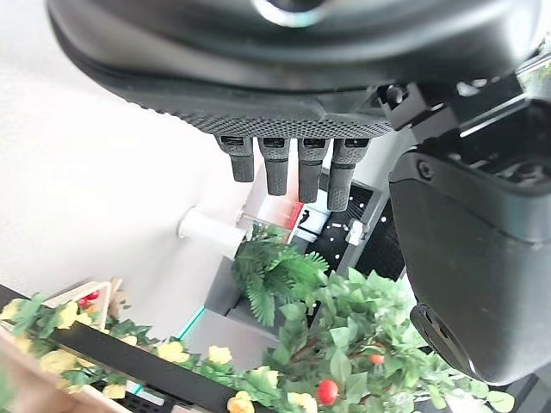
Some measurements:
Comparing point (14, 82) with point (464, 200), the nearer to the camera is point (464, 200).
Comparing how far point (460, 351) and point (64, 369) are from the camera, the farther is point (64, 369).
The real-world distance between point (64, 369) and point (14, 82) is approximately 668 mm.
The z-distance from the camera to point (226, 146) is 114 mm.
From the viewpoint of this photo, point (82, 369) is 360 mm away.
Measured point to point, point (460, 351) and point (82, 369) are 474 mm apart.
